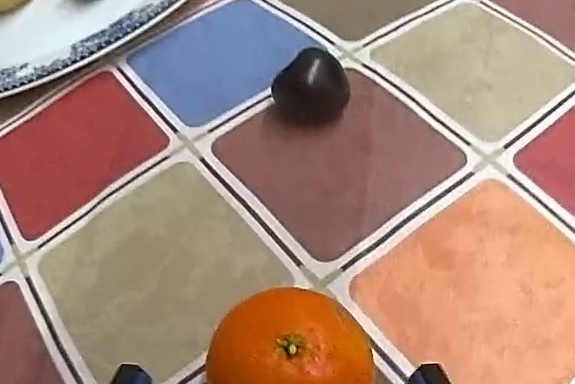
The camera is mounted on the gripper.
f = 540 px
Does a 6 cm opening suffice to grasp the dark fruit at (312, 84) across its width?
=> Yes
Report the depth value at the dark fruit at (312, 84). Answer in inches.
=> 7.0 in
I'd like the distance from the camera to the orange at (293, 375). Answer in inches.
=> 4.5 in
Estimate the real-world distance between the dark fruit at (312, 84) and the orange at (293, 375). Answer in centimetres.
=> 10.4 cm
